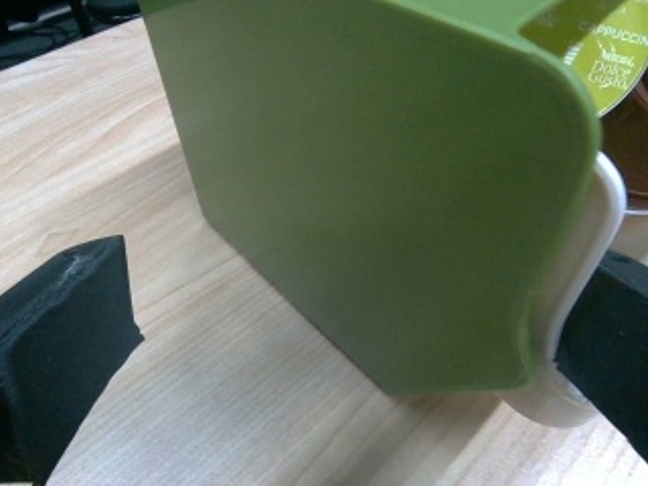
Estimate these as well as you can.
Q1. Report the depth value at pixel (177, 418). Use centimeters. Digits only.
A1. 15.4

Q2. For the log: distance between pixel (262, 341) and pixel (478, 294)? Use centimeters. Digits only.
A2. 10.3

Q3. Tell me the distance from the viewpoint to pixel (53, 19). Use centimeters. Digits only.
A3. 161.3

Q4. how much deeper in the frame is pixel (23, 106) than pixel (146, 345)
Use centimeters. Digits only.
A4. 10.6

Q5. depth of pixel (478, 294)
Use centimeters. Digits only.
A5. 9.1

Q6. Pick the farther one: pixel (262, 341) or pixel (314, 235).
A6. pixel (262, 341)

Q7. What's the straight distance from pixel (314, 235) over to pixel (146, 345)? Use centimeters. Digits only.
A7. 8.9

